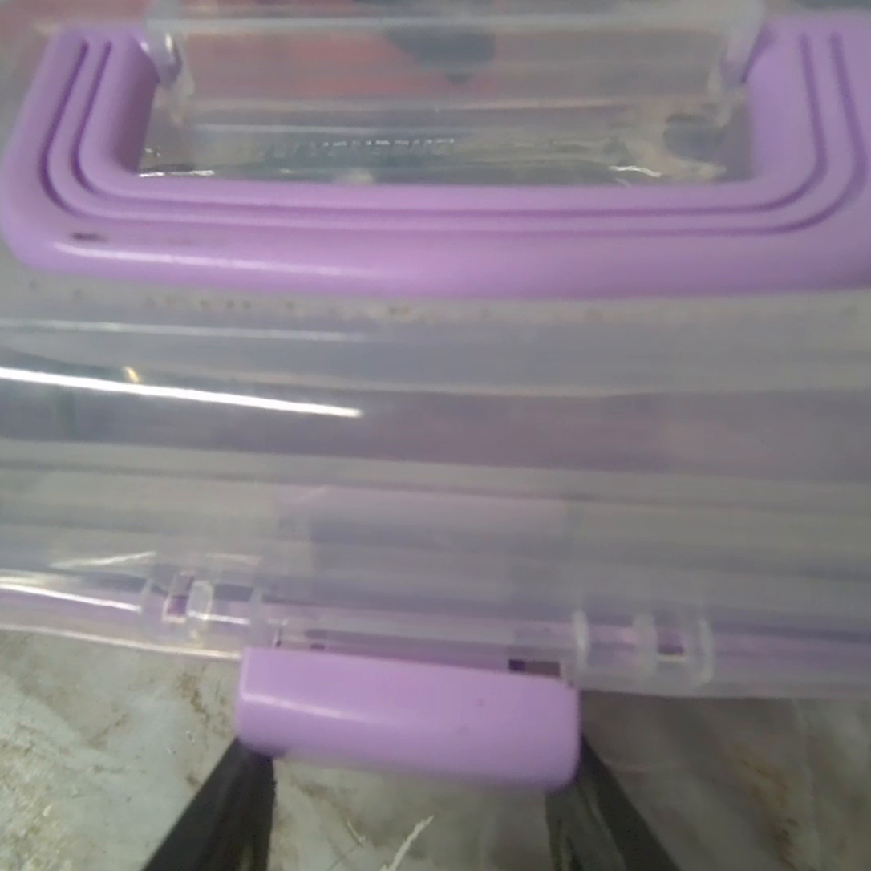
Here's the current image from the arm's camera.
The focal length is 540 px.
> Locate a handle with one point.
(x=450, y=238)
